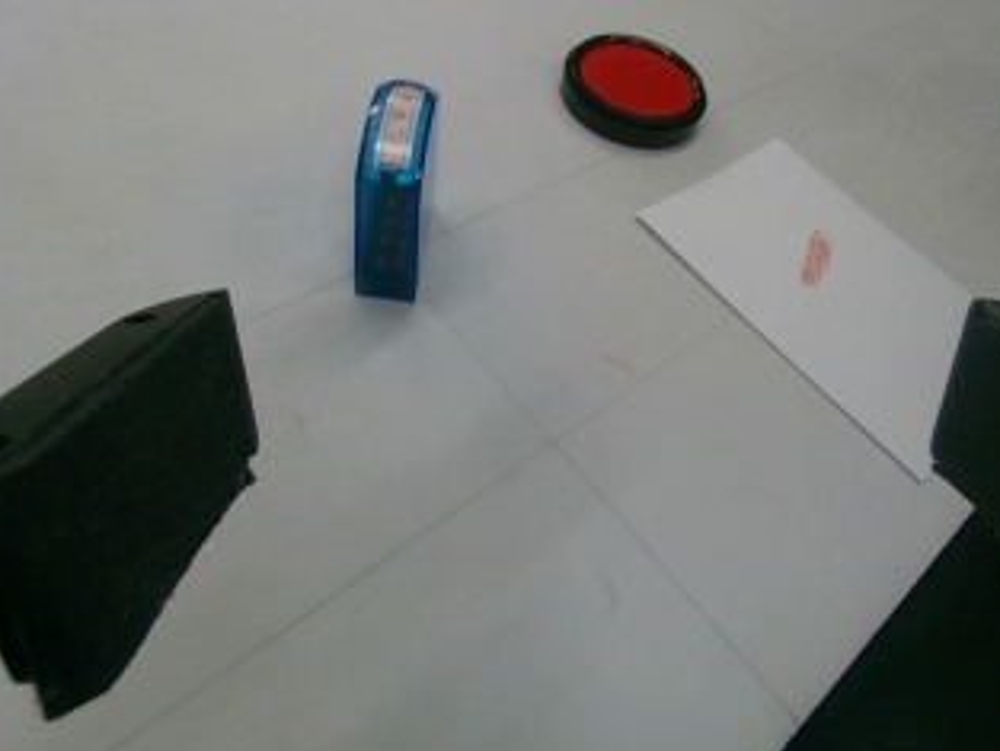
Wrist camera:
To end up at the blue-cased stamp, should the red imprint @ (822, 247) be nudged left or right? left
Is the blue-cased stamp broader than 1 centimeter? yep
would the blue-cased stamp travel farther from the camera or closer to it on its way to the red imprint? farther
